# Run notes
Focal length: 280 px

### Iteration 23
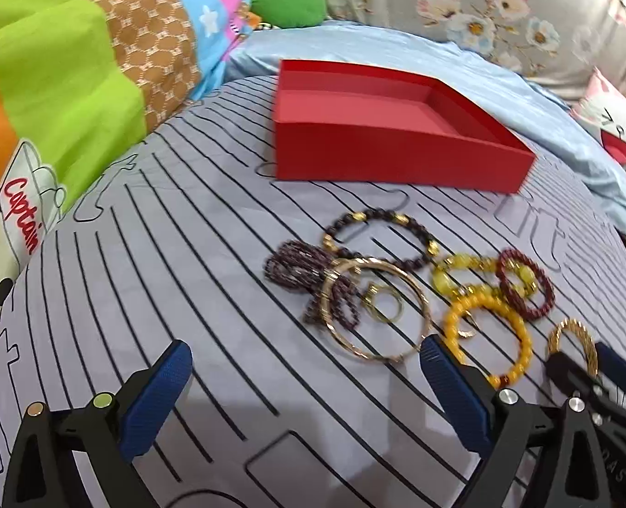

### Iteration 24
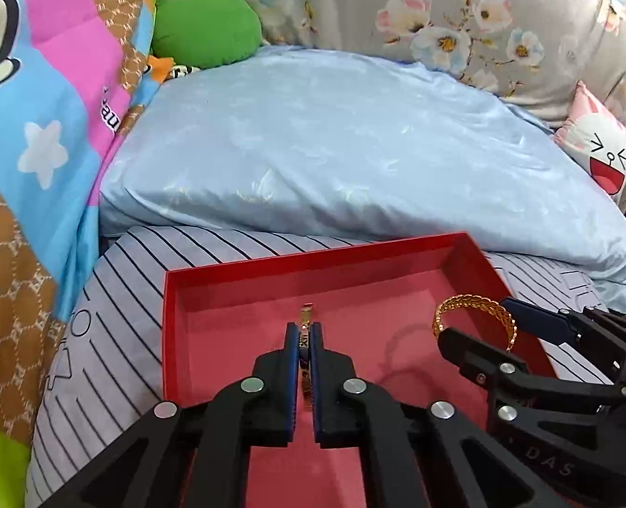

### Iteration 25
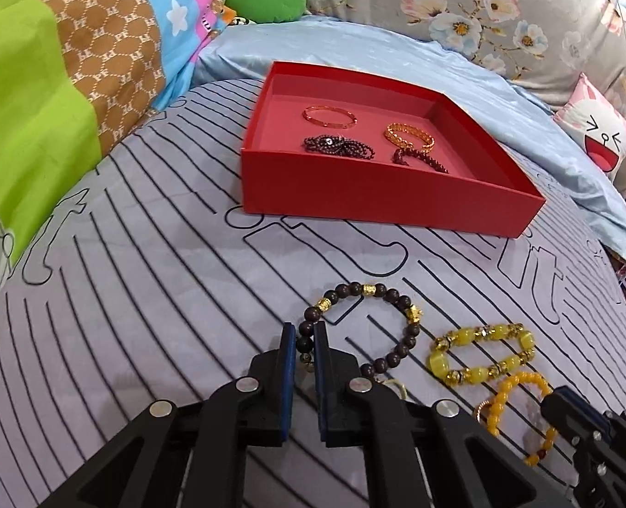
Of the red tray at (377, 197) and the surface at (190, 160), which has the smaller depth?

the red tray at (377, 197)

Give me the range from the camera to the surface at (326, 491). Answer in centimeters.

9.0 centimetres

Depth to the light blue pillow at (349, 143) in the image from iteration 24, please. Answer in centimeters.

32.8 centimetres

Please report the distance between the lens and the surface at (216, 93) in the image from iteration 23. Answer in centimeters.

35.3 centimetres

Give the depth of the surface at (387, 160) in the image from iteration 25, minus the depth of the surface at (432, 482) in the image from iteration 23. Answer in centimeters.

16.8 centimetres

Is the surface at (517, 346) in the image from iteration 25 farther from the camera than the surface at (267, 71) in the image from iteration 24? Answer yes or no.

no

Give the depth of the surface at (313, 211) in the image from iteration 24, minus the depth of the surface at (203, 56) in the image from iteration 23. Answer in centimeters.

-8.7 centimetres

